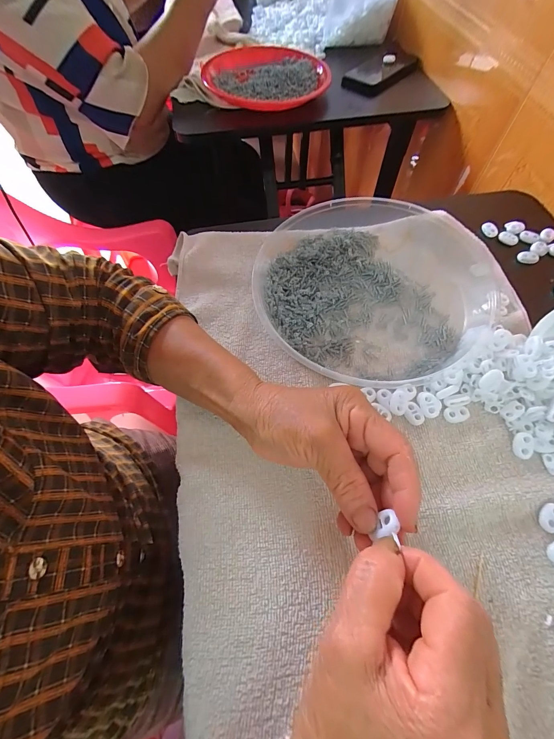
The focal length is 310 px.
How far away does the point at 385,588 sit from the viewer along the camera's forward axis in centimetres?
14.2

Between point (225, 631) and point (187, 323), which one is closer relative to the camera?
point (225, 631)

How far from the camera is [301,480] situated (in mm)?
256

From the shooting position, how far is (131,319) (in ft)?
0.862

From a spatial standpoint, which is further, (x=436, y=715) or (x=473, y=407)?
(x=473, y=407)

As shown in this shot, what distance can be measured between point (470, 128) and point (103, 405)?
2.708 ft

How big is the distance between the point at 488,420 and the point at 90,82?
2.697 ft

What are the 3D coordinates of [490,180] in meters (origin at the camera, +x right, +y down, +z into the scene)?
(0.351, -0.310, 0.510)

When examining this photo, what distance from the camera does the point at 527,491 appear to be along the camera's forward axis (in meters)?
0.244

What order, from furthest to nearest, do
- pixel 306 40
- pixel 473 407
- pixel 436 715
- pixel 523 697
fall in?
pixel 306 40 > pixel 473 407 > pixel 523 697 > pixel 436 715

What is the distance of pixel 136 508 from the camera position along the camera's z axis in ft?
1.088

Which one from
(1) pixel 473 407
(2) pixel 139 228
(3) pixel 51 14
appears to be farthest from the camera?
(2) pixel 139 228

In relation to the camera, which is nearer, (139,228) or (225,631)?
(225,631)

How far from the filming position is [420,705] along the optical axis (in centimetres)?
11.2

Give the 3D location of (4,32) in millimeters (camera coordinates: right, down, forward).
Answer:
(-442, -546, 502)

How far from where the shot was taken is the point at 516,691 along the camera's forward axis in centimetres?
19.4

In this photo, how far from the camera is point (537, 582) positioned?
222 millimetres

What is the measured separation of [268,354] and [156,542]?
9.07 inches

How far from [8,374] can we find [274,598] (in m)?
0.238

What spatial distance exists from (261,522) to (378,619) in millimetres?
122

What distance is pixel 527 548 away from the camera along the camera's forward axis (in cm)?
23.3

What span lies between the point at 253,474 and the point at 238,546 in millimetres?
53

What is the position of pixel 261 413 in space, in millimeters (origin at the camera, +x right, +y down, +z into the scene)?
(-10, 29, 208)
